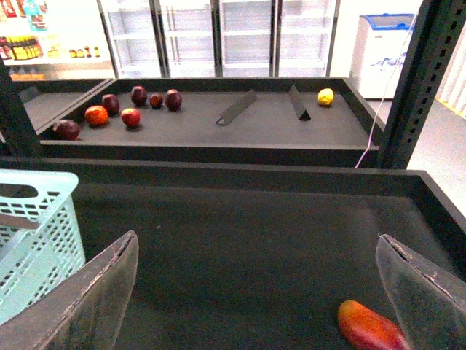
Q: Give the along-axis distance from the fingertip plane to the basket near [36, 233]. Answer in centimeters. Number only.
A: 23.8
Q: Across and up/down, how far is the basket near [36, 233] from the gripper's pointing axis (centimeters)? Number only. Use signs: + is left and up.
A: 28.9, -20.3
